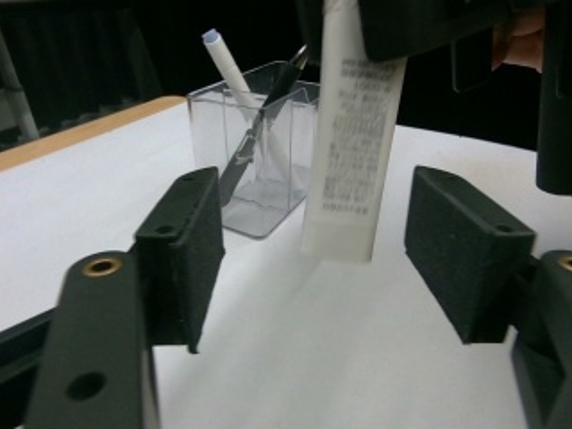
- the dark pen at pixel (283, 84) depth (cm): 26.3
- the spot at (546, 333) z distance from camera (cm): 7.1
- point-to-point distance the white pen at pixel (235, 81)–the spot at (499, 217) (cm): 24.3
